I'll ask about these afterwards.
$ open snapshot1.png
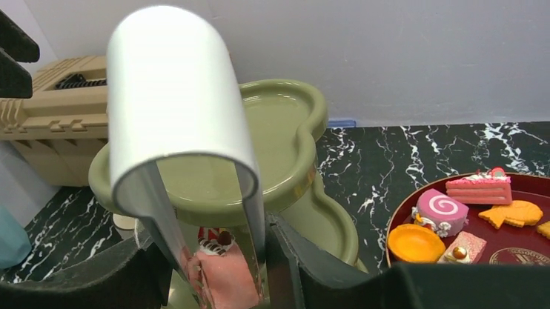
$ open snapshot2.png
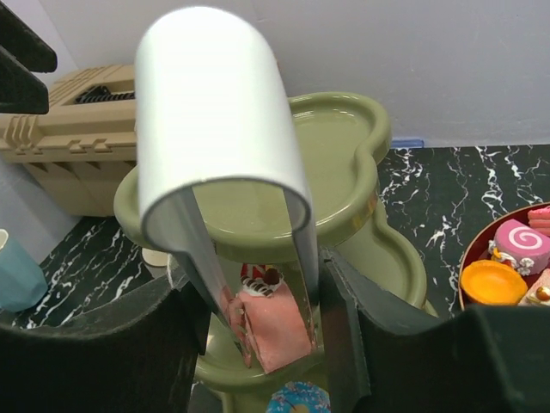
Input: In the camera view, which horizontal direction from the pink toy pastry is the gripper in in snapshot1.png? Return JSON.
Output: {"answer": "left"}
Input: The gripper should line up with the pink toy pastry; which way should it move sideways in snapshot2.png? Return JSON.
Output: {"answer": "right"}
